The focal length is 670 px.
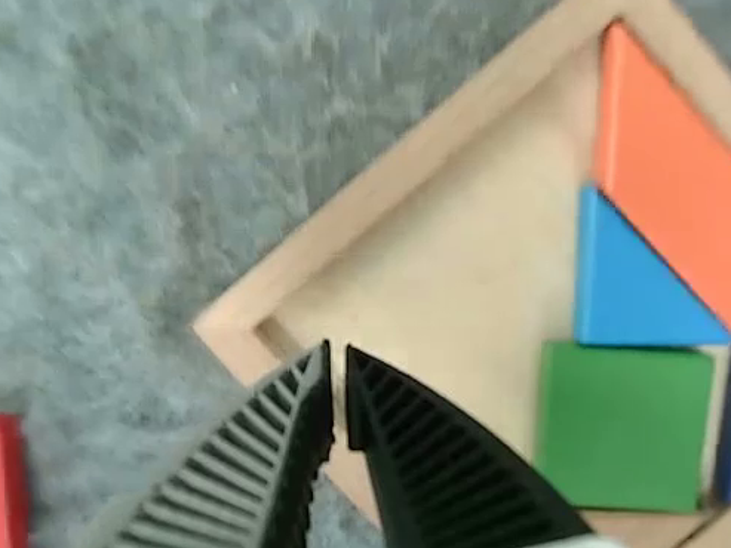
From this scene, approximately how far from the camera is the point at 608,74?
14.0cm

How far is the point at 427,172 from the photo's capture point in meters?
0.15

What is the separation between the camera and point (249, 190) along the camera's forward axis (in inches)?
5.97

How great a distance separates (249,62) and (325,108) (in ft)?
0.06

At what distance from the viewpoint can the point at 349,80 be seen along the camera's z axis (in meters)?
0.15

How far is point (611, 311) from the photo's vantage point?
14.3cm

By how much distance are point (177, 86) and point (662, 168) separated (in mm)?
106

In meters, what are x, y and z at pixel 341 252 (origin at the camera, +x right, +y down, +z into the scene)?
(-0.005, -0.005, 0.151)

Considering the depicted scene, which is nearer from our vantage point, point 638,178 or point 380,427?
point 380,427

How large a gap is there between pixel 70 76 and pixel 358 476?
0.358 ft

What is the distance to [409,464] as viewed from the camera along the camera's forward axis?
0.10 metres

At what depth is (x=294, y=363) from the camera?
11.7 cm

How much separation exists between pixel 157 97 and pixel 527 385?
0.10 meters

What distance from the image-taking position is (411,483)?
9.3 cm

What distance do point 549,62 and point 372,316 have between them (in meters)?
0.07

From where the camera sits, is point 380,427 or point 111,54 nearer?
point 380,427

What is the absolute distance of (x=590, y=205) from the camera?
0.14 meters

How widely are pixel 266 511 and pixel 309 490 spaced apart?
21mm

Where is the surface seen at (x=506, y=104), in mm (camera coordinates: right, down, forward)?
(31, -37, 146)

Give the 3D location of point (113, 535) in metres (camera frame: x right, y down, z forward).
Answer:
(-0.030, 0.032, 0.083)
